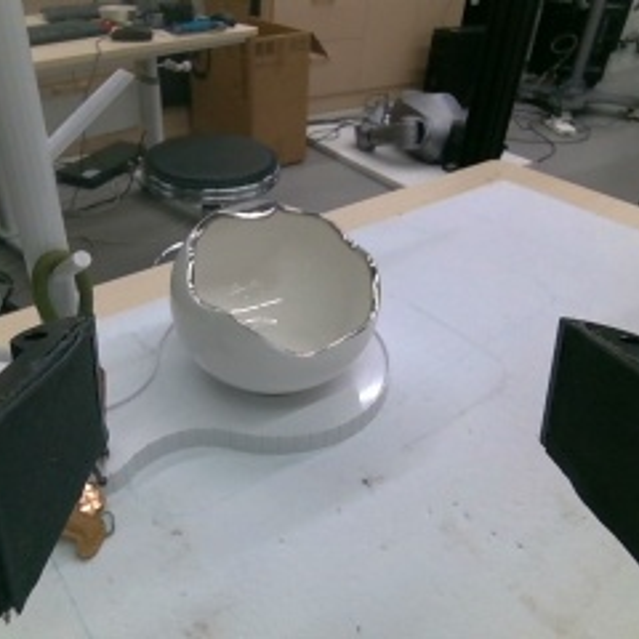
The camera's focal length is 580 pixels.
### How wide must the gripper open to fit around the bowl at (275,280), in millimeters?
Looks like 130 mm.

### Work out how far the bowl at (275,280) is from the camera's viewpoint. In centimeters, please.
41.7 cm or so.

